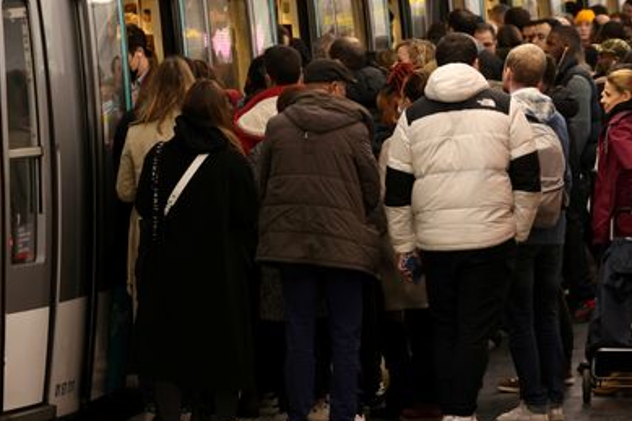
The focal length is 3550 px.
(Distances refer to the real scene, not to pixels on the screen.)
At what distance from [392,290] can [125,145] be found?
4.42ft

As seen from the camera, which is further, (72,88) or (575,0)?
(575,0)

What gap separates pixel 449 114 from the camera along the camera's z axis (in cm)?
1476

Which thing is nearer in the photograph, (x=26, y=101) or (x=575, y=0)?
(x=26, y=101)

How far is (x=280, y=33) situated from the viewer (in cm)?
2322

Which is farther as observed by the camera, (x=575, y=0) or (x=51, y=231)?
(x=575, y=0)

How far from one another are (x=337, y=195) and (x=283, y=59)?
170cm

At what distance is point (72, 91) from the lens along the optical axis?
51.0 ft

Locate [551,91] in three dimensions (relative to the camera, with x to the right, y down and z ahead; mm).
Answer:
(1316, -662, 19793)

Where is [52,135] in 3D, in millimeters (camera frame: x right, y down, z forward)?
(-1119, -318, 15105)

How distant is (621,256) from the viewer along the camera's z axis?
54.4ft

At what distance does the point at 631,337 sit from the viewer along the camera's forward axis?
16.7 metres

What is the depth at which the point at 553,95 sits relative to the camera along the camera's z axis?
1956 cm

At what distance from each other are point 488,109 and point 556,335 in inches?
62.6

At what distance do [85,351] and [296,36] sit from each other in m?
9.17

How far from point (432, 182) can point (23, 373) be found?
187cm

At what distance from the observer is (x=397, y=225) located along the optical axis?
14.9m

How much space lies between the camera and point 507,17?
993 inches

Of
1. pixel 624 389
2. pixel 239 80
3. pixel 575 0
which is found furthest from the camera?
pixel 575 0

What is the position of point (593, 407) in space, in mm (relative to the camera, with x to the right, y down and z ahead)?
(1323, 936, 16884)

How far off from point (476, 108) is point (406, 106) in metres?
1.47

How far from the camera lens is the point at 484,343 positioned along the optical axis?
1500cm

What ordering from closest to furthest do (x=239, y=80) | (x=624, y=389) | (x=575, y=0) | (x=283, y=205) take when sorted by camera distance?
(x=283, y=205)
(x=624, y=389)
(x=239, y=80)
(x=575, y=0)
